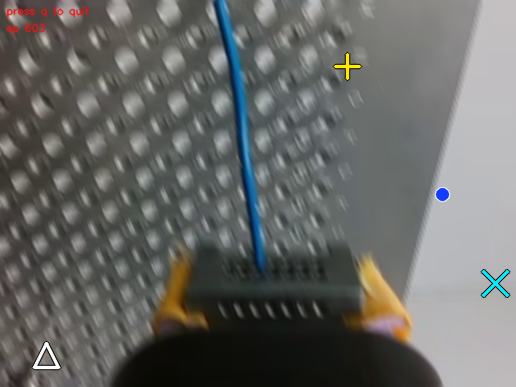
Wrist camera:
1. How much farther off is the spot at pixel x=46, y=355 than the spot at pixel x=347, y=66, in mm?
95
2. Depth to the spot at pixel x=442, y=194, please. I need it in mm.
1064
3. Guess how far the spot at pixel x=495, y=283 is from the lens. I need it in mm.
1252
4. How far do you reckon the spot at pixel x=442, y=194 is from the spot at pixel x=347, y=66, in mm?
921
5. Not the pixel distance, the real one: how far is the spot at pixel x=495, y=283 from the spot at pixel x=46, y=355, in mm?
1210
